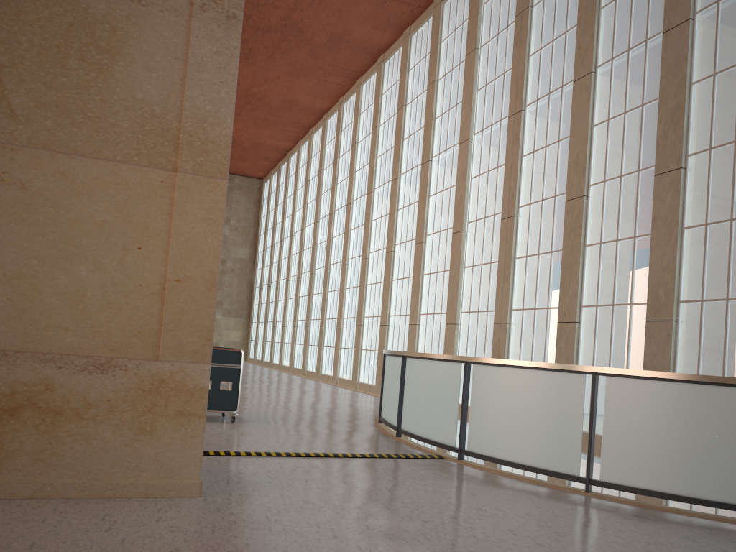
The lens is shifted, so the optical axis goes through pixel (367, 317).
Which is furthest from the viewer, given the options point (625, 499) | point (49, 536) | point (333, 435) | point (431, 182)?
point (431, 182)

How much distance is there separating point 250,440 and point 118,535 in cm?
572

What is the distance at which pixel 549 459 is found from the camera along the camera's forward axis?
9.28 meters

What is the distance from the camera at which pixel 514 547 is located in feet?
19.8

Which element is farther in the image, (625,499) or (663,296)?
(663,296)

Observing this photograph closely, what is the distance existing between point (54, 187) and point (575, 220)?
14507 millimetres

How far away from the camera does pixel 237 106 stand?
141ft

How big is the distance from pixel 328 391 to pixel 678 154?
1484 cm

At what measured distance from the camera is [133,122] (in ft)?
22.4

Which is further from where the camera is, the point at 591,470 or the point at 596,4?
the point at 596,4

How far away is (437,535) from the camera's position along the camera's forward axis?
6197mm

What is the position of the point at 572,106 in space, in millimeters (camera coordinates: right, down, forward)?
(5910, -6098, 18383)

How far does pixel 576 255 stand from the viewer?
17.6 m

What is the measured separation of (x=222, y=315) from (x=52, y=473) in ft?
180

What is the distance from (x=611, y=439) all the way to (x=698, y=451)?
1.06m

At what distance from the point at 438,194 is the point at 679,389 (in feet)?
62.5

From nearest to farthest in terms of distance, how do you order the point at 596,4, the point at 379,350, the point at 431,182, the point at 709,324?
the point at 709,324
the point at 596,4
the point at 431,182
the point at 379,350

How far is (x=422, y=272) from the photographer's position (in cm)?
2682

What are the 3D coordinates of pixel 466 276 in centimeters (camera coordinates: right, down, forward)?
(363, -153, 2352)

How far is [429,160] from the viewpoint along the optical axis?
2702cm

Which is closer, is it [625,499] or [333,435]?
[625,499]

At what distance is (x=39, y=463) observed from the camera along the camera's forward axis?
6.41m

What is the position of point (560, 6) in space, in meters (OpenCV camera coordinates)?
(5.95, -9.60, 19.60)
